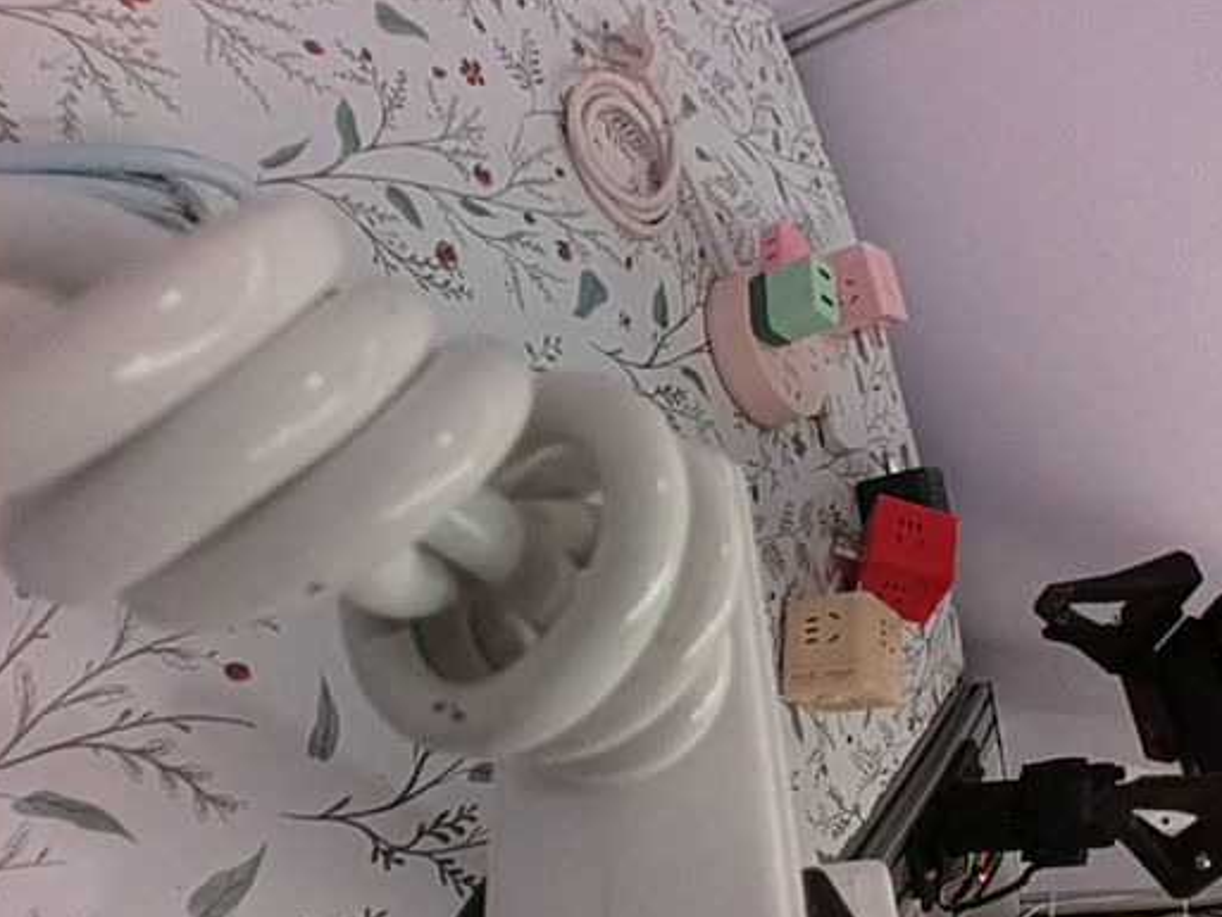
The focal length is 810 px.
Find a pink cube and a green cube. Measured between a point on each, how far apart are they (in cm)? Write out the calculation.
Pink cube: at (873, 301), depth ~ 57.4 cm
Green cube: at (792, 301), depth ~ 43.3 cm
Gap across the image ~ 9.4 cm
Depth gap = 57.4 - 43.3 = 14.1 cm
Distance = sqrt(gap across the image**2 + depth gap**2) = sqrt(9.4**2 + 14.1**2) = 16.9 cm
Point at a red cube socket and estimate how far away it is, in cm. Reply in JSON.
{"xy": [908, 551], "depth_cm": 50.5}
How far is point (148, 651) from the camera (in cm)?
19.1
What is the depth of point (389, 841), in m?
0.24
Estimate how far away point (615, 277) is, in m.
0.41
